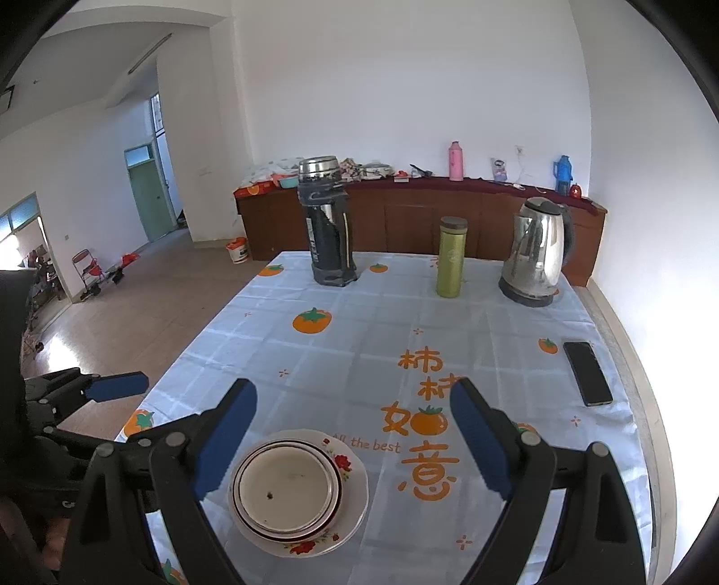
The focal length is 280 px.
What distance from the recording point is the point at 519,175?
1.965 meters

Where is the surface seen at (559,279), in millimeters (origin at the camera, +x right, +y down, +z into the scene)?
(626, -87, 653)

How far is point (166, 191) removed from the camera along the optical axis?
476.9cm

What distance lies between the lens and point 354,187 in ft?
7.279

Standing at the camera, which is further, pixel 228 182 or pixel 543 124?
pixel 228 182

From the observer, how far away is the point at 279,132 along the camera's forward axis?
8.037 ft

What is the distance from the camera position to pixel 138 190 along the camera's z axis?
4072 mm

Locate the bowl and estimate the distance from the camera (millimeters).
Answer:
(287, 488), 276 millimeters

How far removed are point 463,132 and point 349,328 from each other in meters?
2.329

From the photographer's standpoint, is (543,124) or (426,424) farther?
(543,124)

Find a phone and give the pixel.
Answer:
[587, 372]

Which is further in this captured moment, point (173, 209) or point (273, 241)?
point (173, 209)

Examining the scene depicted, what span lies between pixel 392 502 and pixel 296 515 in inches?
4.86

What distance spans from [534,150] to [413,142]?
1.155 metres

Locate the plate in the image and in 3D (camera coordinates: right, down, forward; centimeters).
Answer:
(353, 477), at (0.2, 20.4, 28.8)

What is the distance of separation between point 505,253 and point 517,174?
0.783 metres

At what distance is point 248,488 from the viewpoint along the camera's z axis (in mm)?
248

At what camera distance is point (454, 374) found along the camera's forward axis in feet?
1.458

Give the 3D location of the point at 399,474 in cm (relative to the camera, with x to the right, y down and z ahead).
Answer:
(6.3, 22.1, 31.5)

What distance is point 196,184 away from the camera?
309.9 centimetres
